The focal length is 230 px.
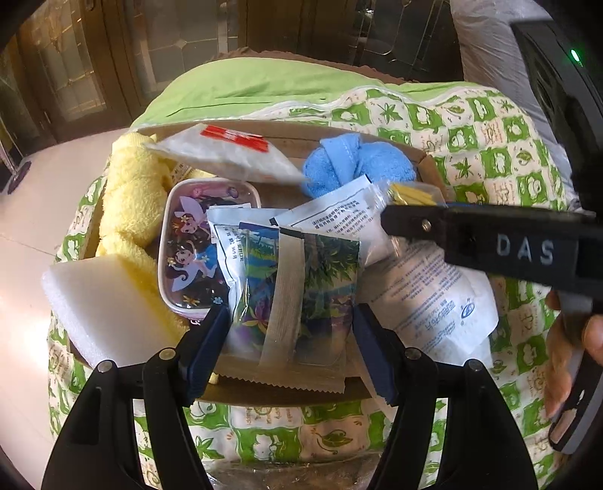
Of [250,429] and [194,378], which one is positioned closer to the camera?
[194,378]

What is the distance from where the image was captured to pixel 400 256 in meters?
0.146

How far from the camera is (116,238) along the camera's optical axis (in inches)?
5.18

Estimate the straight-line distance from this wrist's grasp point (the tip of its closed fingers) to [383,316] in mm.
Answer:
61

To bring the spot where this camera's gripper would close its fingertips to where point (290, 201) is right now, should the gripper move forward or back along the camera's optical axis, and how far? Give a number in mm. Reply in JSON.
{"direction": "forward", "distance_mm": 69}

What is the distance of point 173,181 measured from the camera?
17.4cm

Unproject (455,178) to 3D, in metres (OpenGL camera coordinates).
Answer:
(0.196, 0.081, -0.217)

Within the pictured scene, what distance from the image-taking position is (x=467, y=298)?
0.116 meters

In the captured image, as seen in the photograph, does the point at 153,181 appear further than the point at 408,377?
Yes

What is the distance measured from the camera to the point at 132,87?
787 mm

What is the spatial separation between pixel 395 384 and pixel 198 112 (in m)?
0.331

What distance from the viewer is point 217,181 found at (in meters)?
0.163

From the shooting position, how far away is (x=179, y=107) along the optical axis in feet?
0.846

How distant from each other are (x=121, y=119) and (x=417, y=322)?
1.591m

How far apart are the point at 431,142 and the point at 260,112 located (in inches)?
8.37

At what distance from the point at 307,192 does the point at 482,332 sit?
0.176m

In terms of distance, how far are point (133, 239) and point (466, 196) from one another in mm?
331

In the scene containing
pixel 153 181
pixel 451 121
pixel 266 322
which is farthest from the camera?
pixel 451 121

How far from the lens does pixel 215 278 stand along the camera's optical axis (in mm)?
140

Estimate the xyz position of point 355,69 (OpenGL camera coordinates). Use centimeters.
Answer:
(14.2, 39.4, -39.2)

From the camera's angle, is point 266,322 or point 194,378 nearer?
point 194,378

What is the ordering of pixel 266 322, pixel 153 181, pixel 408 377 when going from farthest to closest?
pixel 153 181 > pixel 266 322 > pixel 408 377

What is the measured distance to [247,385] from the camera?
0.130 m

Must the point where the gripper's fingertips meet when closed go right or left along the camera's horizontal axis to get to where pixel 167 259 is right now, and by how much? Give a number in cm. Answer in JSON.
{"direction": "left", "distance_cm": 8.2}

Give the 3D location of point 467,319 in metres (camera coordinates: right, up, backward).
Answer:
(0.114, -0.048, -0.113)

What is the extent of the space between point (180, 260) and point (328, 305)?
0.099 m

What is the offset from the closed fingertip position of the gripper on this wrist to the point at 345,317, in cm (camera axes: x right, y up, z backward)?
(2.7, 0.0, 2.2)
